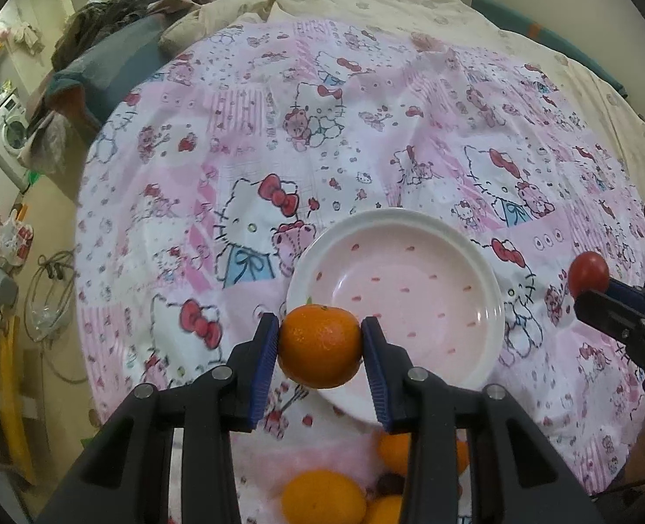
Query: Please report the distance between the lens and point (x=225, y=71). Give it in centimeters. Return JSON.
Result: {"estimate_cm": 36.6}
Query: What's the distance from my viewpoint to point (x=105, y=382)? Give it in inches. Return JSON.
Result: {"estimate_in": 8.1}
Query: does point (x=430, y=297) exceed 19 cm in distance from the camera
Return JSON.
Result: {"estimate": true}
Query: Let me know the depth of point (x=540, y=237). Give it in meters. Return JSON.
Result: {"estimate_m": 0.253}
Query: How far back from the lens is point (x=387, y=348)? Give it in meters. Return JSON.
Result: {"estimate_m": 0.095}
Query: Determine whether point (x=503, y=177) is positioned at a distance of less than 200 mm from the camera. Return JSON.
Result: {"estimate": false}
